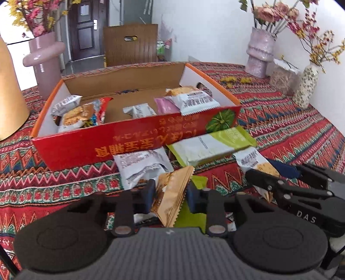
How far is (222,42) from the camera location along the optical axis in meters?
0.98

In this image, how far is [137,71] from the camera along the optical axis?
363mm

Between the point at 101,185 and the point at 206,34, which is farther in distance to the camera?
the point at 206,34

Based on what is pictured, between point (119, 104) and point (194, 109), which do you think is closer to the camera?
point (194, 109)

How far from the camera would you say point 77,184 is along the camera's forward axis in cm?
19.3

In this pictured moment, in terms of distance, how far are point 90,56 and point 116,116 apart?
4.59 metres

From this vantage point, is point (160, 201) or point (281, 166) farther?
point (281, 166)

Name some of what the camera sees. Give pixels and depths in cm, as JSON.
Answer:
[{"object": "gold wrapper", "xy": [172, 195], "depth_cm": 12.4}, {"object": "zigzag patterned cloth", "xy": [280, 129], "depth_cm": 32.4}, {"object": "red box", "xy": [133, 138], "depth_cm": 21.2}]

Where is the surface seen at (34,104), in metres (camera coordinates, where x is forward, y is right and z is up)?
(0.351, -0.417, 0.120)

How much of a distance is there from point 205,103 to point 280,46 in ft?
2.29

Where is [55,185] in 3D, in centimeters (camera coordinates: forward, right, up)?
(18.5, -16.7, -6.1)

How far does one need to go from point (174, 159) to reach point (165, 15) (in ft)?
7.73

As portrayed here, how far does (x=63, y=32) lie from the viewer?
2.49 meters

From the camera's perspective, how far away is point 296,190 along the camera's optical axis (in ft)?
0.38

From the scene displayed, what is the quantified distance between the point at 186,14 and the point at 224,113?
1.68m

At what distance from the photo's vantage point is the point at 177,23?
1.49m

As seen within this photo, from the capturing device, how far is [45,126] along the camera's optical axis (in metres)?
0.19

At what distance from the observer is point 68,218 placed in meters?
0.06
